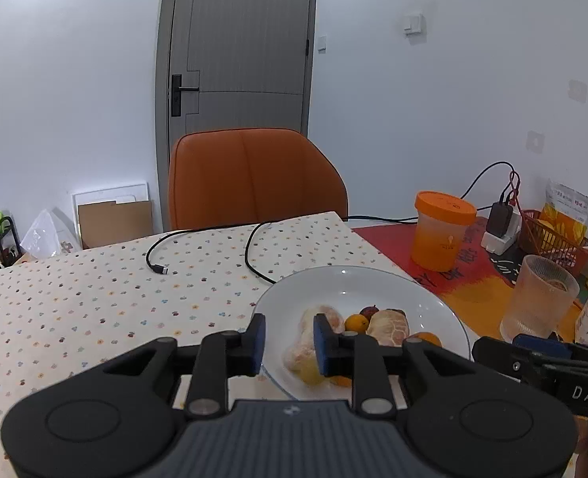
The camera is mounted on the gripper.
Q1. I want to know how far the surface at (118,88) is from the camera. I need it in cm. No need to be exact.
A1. That's 123 cm.

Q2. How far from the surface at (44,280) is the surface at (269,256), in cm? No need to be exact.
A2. Roughly 36 cm.

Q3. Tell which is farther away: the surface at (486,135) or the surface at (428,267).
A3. The surface at (486,135), it's more distant.

